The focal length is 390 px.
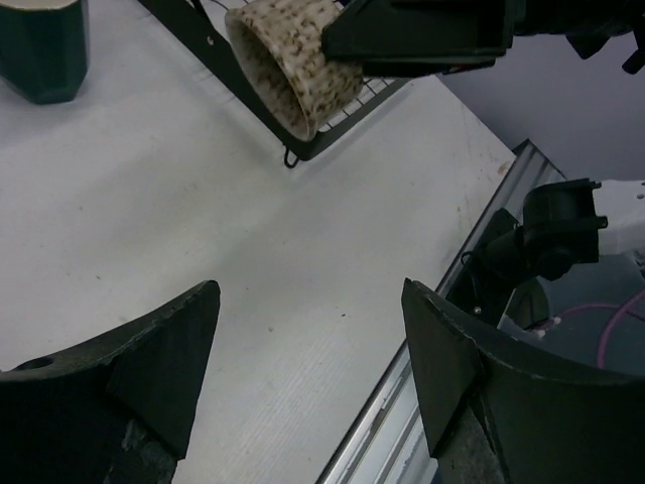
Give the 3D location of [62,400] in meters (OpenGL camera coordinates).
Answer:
(-0.044, -0.026, -0.064)

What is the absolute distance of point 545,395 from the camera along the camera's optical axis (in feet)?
0.197

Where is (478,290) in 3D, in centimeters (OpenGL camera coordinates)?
(18.2, -5.6, -47.9)

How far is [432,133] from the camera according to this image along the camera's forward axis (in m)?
0.588

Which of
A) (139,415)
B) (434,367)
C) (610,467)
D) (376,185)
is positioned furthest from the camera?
(376,185)

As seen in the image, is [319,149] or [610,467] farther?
[319,149]

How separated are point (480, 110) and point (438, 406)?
0.698 m

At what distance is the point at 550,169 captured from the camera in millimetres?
679

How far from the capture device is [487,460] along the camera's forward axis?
0.263 feet

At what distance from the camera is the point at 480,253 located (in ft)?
1.626

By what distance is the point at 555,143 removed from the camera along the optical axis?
661mm

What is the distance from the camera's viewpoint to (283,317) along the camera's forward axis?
376 mm

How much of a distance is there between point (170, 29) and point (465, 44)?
14.31 inches

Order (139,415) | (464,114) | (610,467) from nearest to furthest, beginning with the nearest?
(610,467) → (139,415) → (464,114)

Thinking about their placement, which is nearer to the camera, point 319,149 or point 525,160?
point 319,149

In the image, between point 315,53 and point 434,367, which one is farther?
point 315,53

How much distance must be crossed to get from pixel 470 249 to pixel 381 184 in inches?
5.76

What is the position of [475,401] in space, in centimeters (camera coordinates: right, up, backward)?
(3.3, -3.5, -8.7)

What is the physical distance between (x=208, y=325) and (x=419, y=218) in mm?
402

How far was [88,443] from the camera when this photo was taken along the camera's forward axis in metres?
0.072

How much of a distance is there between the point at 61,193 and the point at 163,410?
0.314 meters

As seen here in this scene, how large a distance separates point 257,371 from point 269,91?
0.772 ft

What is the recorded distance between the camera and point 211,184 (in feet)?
1.312
